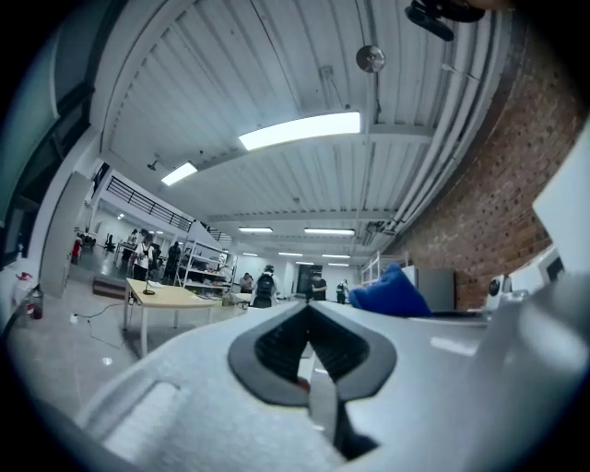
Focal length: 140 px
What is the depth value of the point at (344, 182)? Approximately 6.9 ft
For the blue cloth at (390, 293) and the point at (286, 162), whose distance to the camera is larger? The point at (286, 162)
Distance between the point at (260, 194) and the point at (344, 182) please Approximately 5.4 ft
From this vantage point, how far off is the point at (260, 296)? Approximately 6.8 ft
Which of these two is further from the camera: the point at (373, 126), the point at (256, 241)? The point at (256, 241)
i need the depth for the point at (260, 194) Approximately 8.9 ft
